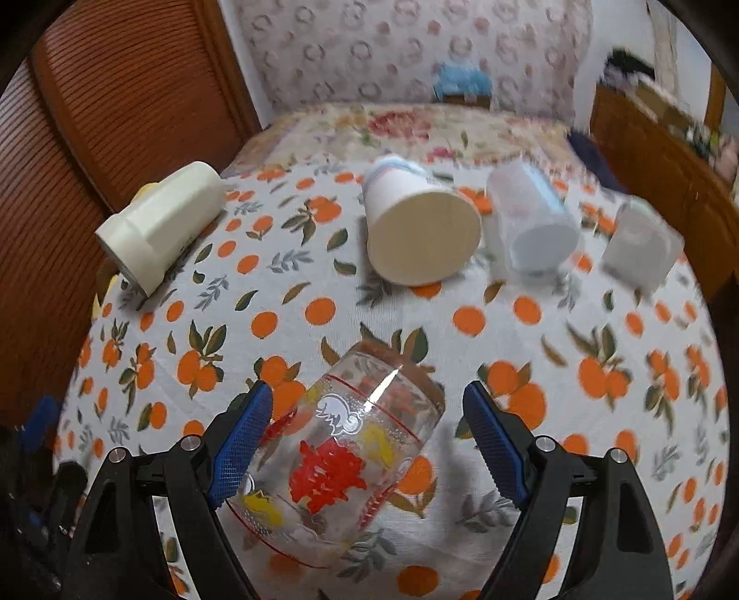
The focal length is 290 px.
**Question:** Measured from the camera, is the orange-print tablecloth seen at <578, 323> farther than the spot at pixel <196, 300>? Reply YES or NO.
**Answer:** NO.

**Question:** The cream tumbler seen at <160, 231> or the translucent cup seen at <531, 222>, farther from camera?
**Answer:** The cream tumbler.

**Question:** Of the two, the spot at pixel <330, 80> and the paper cup seen at <420, 231>, which is closest to the camera?
**Answer:** The paper cup seen at <420, 231>.

**Question:** Compared with the spot at pixel <491, 515>, is the spot at pixel <160, 195> closer to the camera? Reply YES or NO.
**Answer:** NO.

**Question:** For this image, determine the depth of the spot at pixel <263, 524>. Roughly is fine.
**Answer:** Approximately 8 centimeters.

